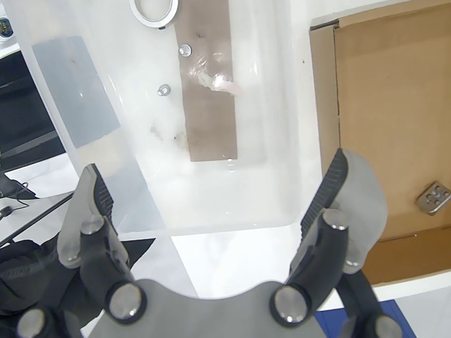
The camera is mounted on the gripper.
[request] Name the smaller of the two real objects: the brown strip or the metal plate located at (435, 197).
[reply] the metal plate
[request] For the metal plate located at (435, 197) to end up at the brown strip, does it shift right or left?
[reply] left
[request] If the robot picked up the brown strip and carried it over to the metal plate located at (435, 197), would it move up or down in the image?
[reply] down
